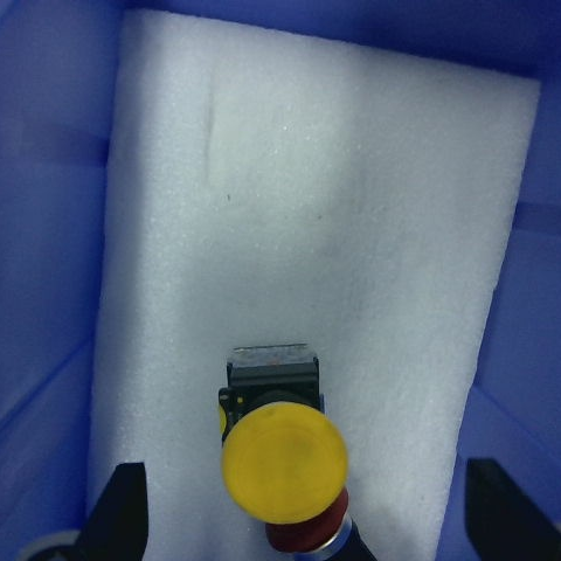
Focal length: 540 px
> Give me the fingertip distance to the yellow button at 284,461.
0.7 cm
